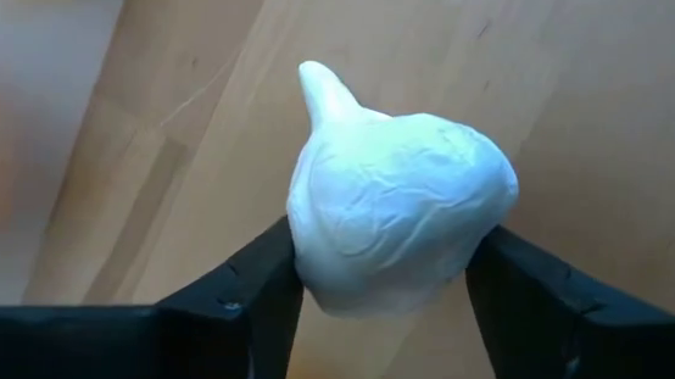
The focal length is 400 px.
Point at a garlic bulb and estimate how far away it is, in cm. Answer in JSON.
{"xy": [402, 194], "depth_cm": 8.3}
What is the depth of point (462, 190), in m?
0.082
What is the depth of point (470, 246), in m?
0.090
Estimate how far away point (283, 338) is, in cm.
8.9
